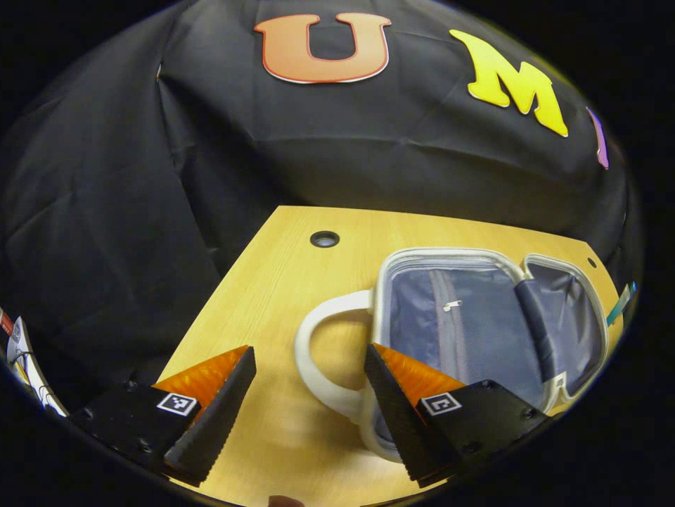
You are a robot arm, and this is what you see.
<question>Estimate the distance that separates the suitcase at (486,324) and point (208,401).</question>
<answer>about 9.5 inches</answer>
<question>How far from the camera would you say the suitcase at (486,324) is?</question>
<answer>about 7.2 inches</answer>
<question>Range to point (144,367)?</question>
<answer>about 12.5 inches</answer>
